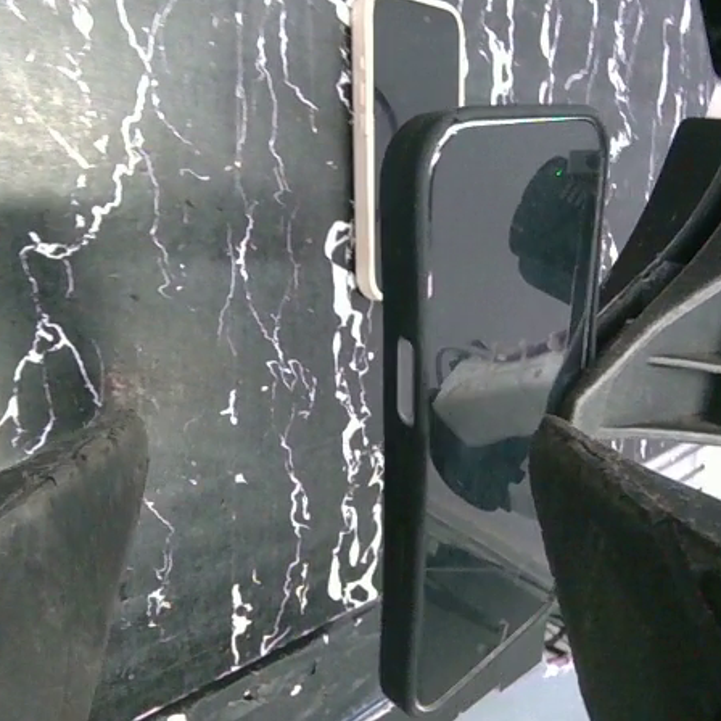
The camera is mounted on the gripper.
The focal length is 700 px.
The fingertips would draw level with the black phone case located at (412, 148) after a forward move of 2.9 centimetres.
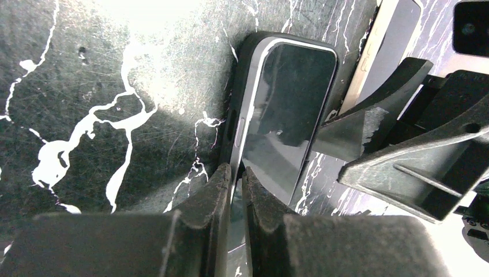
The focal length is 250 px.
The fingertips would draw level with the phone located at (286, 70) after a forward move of 3.7 centimetres.
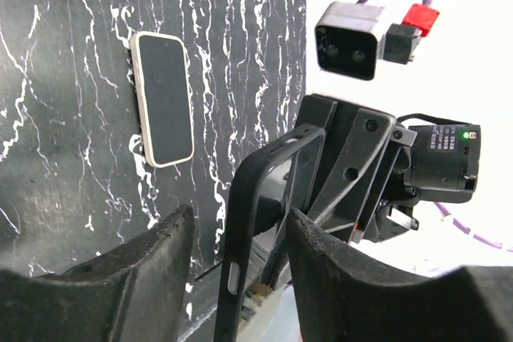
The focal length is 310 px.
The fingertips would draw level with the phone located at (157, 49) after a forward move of 24.7 centimetres.
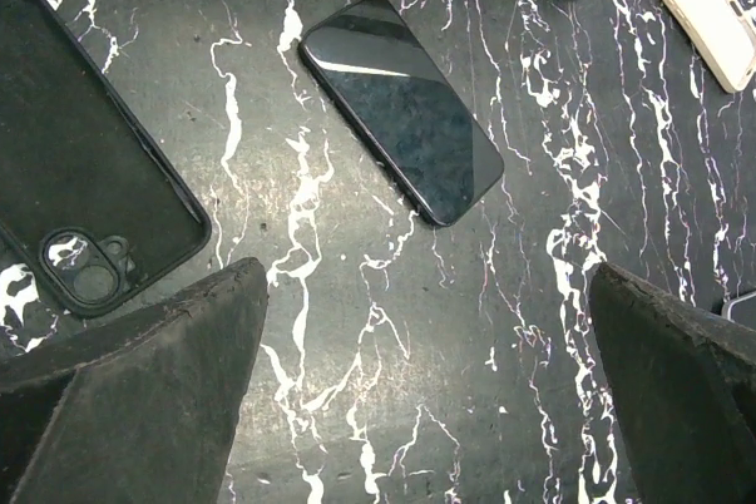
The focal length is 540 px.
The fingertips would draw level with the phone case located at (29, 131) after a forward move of 10.5 centimetres.
